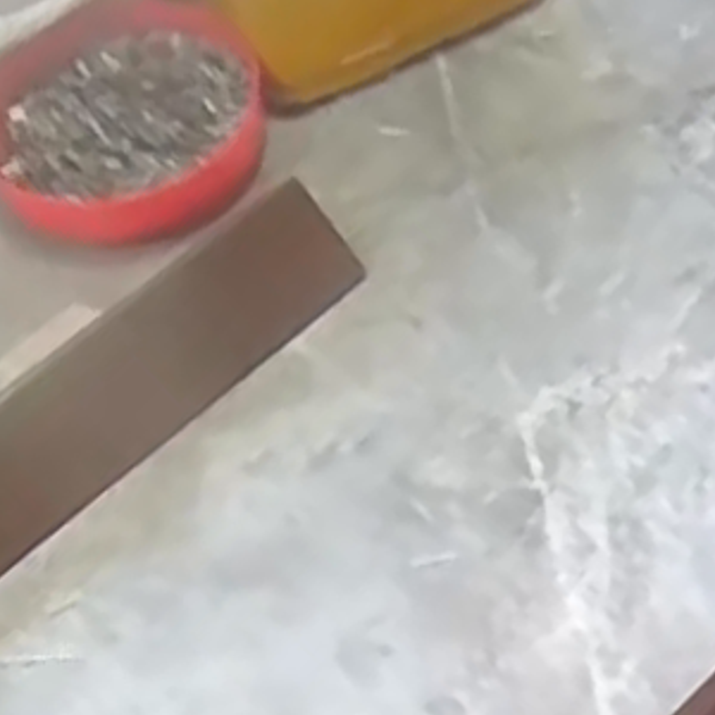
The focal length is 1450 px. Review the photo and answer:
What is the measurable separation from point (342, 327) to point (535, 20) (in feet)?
0.47

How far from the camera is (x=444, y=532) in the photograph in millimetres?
384

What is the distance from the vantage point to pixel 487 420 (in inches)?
15.98

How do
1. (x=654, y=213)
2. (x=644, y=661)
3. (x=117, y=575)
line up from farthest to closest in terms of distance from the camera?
(x=654, y=213), (x=117, y=575), (x=644, y=661)

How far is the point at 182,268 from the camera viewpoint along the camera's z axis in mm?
419

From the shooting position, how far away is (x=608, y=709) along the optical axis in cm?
34.7

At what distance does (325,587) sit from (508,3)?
22.5 cm

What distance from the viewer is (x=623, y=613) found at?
0.36m

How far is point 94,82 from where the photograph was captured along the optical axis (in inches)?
19.56

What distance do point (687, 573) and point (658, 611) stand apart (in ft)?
0.04

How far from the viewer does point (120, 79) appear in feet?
1.63

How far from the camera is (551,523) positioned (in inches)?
15.02

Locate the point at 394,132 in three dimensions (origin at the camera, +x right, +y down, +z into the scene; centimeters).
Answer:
(1.3, -7.2, 48.4)

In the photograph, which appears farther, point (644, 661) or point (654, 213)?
point (654, 213)

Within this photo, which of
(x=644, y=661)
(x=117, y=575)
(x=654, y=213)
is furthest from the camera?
(x=654, y=213)

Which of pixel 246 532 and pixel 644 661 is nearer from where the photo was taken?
pixel 644 661

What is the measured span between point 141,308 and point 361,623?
11.1 centimetres

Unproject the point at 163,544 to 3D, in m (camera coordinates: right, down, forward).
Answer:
(-0.052, 0.051, 0.396)

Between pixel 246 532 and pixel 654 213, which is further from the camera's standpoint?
pixel 654 213

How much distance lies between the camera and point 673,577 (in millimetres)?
367

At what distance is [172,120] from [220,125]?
0.02m

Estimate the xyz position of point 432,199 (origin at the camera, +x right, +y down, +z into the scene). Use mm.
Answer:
(24, -49, 463)

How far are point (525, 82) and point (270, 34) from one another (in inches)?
3.33
